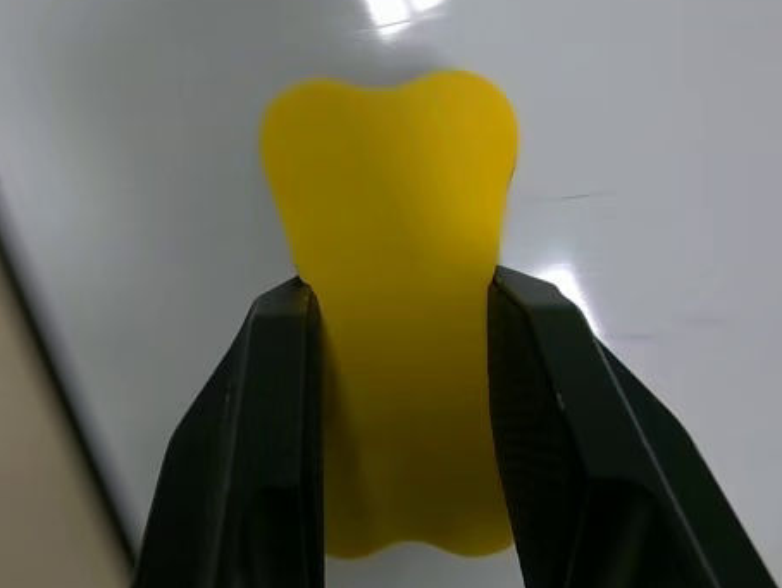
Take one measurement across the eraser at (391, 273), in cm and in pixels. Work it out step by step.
Real size ≈ 6.0 cm
Endpoints: (389, 87), (395, 544)
Size in the image = sqrt((395 - 389)^2 + (544 - 87)^2) = 457 px
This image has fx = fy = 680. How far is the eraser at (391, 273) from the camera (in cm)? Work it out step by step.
Distance from the camera = focal length * real size / size in the image = 680 * 6.0 / 457 = 8.9 cm
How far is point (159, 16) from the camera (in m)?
0.110
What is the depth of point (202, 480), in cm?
6.3
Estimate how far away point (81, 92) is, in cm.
11.1
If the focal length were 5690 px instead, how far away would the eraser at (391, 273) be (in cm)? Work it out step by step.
Distance from the camera = focal length * real size / size in the image = 5690 * 6.0 / 457 = 74.7 cm
